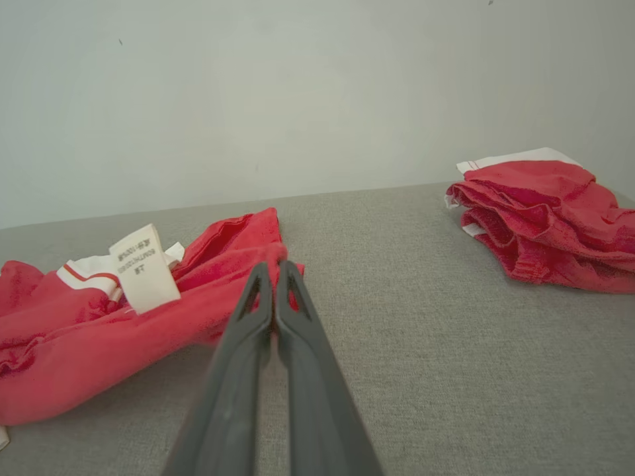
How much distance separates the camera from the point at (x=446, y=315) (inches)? about 9.3 inches
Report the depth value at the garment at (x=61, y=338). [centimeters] about 17.9 centimeters
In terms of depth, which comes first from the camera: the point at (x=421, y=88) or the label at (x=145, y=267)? the label at (x=145, y=267)
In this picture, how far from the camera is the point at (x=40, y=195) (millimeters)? about 670 millimeters
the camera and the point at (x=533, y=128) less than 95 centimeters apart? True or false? true
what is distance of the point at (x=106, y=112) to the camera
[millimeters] about 582 millimeters
